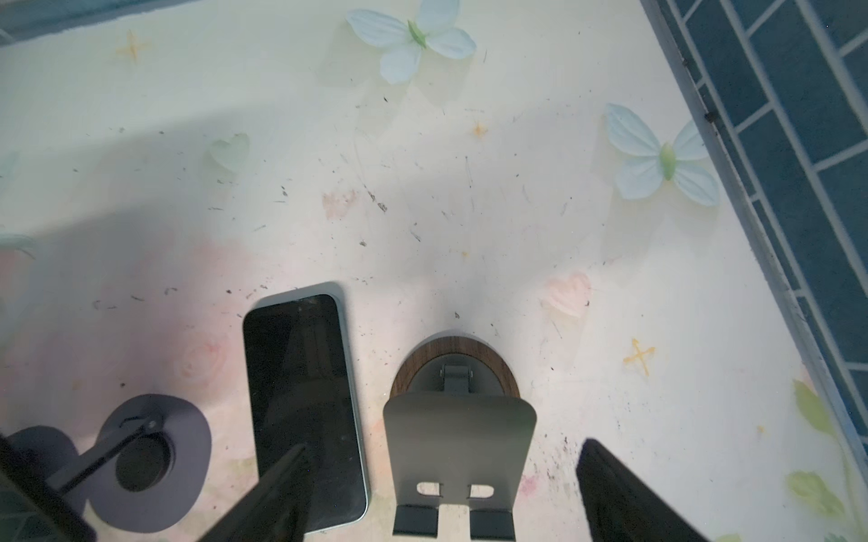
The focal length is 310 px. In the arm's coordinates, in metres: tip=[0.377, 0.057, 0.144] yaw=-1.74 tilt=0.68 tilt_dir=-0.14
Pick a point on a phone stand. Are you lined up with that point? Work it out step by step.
Phone stand: at (457, 450)
Where the gripper would land if lowered vertically: (440, 425)
Error right in the image: about 0.008 m
Error up in the image: about -0.014 m
Image right, in the arm's axes = (cos(yaw), sin(yaw)) = (cos(-1.74), sin(-1.74)) = (-0.168, -0.986)
Image up, in the arm's axes = (-sin(yaw), cos(yaw)) = (0.986, -0.168)
Move = error right * image right + error up * image up = 0.008 * (-0.168, -0.986) + (-0.014) * (0.986, -0.168) = (-0.015, -0.006) m
New position = tip + move = (0.377, 0.057) + (-0.015, -0.006) = (0.362, 0.051) m
Distance to move = sqrt((-0.015)^2 + (-0.006)^2) = 0.016 m
Lined up (within 0.02 m)? 0.016 < 0.02, so yes
